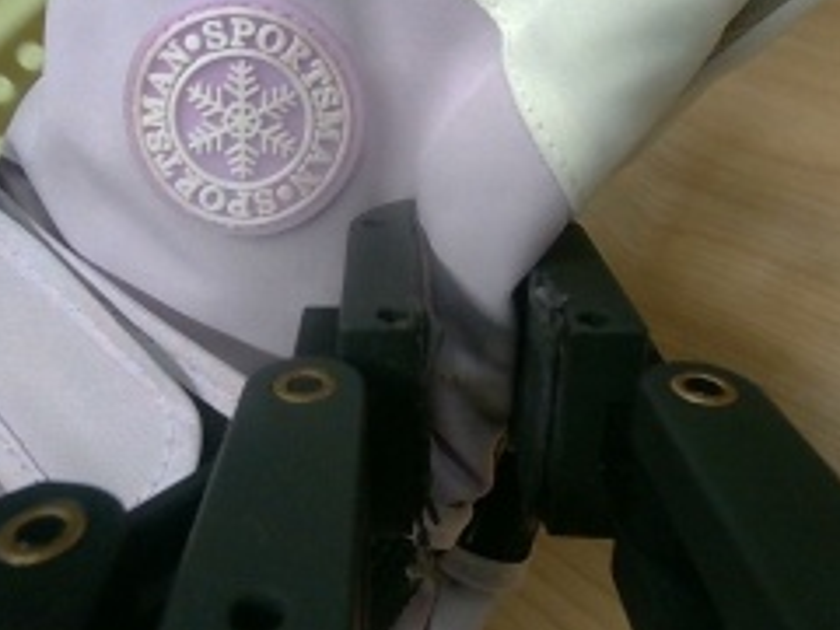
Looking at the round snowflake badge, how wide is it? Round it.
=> A gripper closing on the round snowflake badge needs an opening of about 3 centimeters.
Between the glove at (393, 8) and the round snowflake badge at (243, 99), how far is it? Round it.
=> Between the round snowflake badge at (243, 99) and the glove at (393, 8), the distance is 2 centimeters.
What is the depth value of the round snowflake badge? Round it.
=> The z-distance from the camera to the round snowflake badge is 9 centimeters.
